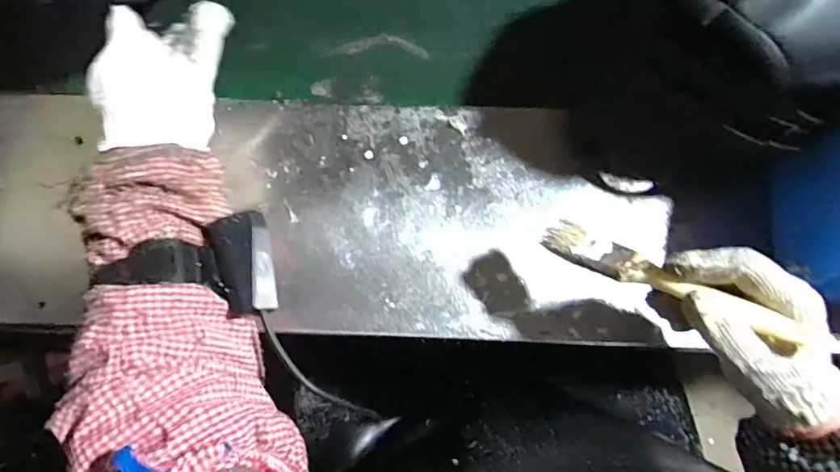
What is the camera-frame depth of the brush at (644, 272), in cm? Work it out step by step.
Edges: (546, 230), (801, 345)
Actual size across the line of sight: about 19.0 cm
Size in the image = sqrt((801 - 546)^2 + (345 - 230)^2) = 280 px
Focal length: about 510 px
Distance = focal length * actual size / size in the image = 510 * 19.0 / 280 = 34.6 cm
